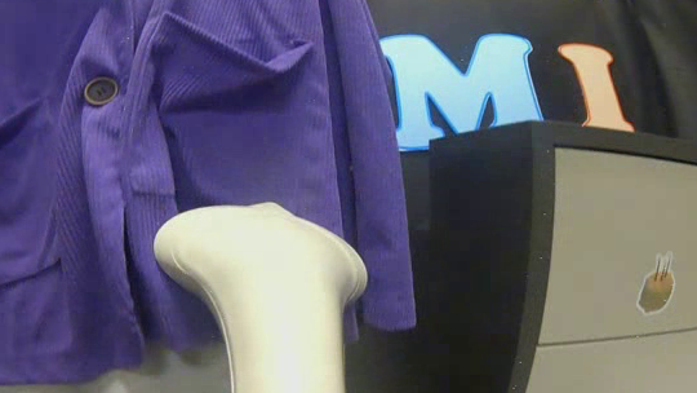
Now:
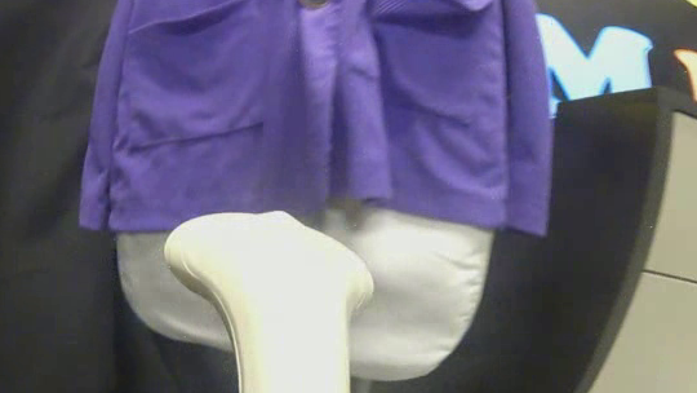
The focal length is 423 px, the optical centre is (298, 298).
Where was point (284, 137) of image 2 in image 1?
[88, 279]
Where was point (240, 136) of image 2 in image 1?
[48, 277]
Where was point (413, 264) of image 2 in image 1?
hidden
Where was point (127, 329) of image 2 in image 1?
out of view
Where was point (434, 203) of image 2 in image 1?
hidden
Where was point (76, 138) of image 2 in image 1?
out of view
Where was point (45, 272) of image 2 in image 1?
out of view
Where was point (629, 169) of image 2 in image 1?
[508, 222]
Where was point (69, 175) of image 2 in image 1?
out of view
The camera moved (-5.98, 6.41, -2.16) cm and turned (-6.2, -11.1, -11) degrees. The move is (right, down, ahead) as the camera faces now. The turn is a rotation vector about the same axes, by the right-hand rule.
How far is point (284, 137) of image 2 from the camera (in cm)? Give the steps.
Match in image 1: (88, 279)
Lens distortion: too large to triangulate
Estimated depth ~ 25.6 cm
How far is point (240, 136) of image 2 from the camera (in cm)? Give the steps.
Match in image 1: (48, 277)
Lens distortion: too large to triangulate
Estimated depth ~ 27.3 cm
